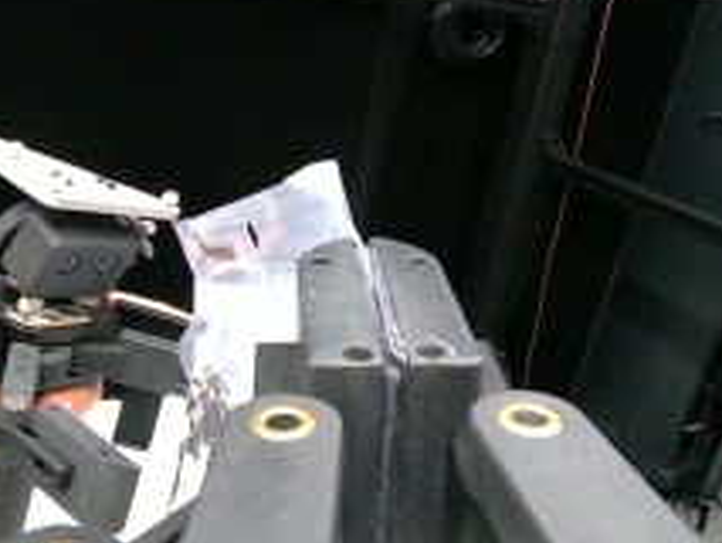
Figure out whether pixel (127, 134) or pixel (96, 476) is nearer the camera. pixel (96, 476)
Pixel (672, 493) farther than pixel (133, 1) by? 0.59 meters
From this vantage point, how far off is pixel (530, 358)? 1.73 meters
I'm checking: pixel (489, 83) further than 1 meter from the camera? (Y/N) Y
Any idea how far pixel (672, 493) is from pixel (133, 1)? 1.51 meters
